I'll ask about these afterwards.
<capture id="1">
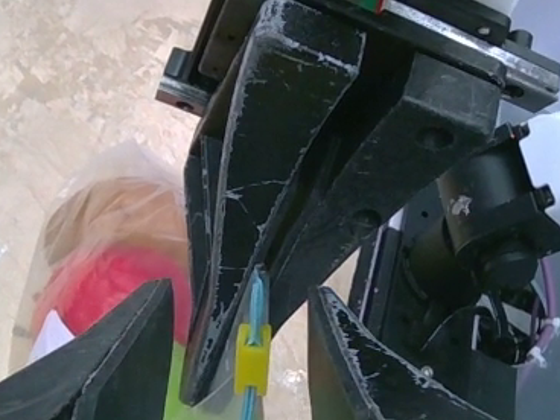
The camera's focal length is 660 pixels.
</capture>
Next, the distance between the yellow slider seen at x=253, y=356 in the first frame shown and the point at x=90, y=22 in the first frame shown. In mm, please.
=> 450
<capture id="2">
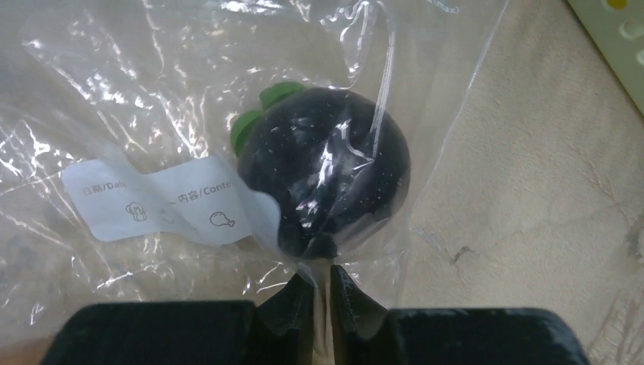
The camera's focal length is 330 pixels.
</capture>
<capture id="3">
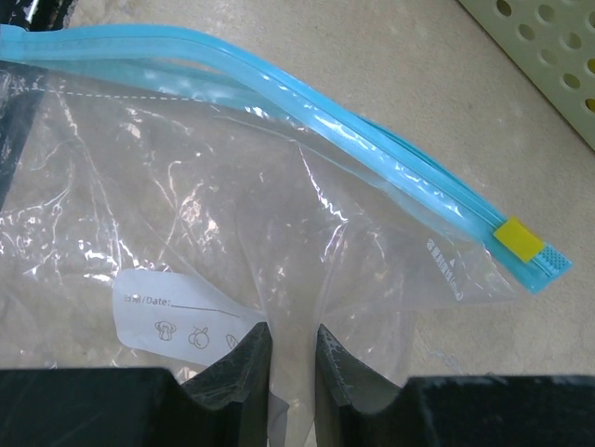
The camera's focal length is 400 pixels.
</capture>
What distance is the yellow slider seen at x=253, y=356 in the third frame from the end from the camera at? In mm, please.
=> 168
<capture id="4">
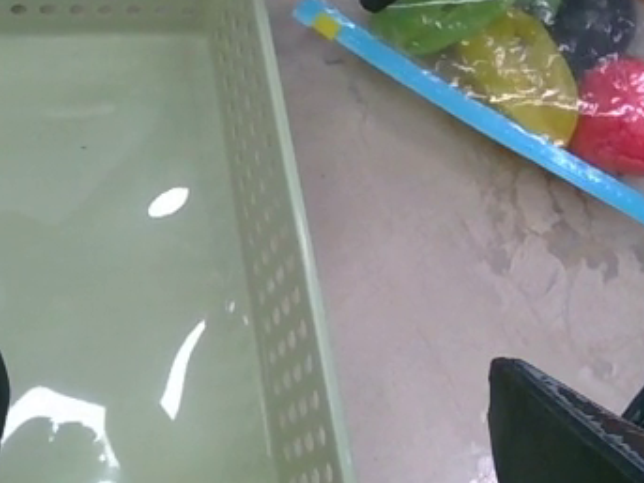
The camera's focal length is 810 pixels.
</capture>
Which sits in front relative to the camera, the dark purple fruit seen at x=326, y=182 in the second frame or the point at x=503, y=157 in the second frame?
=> dark purple fruit seen at x=326, y=182 in the second frame
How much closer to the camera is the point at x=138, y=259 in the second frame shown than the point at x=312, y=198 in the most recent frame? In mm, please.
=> 282
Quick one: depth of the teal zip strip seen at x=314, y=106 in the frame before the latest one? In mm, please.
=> 133
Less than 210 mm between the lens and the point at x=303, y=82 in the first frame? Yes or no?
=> Yes
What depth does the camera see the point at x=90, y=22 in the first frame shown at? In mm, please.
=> 544
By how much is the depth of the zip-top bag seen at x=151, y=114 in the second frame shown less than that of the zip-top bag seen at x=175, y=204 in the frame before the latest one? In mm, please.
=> 50
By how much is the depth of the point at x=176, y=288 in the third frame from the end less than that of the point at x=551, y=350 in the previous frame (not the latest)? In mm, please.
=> 28
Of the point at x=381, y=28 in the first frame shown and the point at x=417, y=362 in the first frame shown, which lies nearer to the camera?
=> point at x=381, y=28 in the first frame shown
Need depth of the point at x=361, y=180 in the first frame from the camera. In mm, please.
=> 154
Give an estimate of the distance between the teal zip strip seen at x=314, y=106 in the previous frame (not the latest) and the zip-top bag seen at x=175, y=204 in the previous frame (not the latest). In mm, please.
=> 98
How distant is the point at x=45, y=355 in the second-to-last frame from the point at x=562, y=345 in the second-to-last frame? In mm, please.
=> 258
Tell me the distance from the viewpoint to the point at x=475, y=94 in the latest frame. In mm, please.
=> 453
